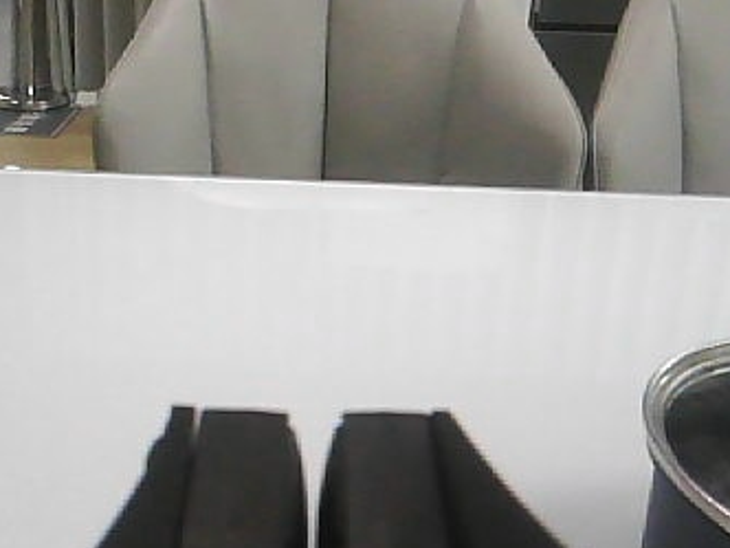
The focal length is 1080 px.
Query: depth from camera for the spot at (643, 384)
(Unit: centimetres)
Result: 58.6 centimetres
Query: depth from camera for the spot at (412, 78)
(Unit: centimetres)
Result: 111.4 centimetres
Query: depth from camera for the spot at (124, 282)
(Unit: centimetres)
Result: 66.5 centimetres
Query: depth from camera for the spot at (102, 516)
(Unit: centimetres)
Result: 44.4 centimetres
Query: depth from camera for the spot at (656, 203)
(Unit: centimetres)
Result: 87.3 centimetres
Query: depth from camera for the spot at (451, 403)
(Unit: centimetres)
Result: 55.3 centimetres
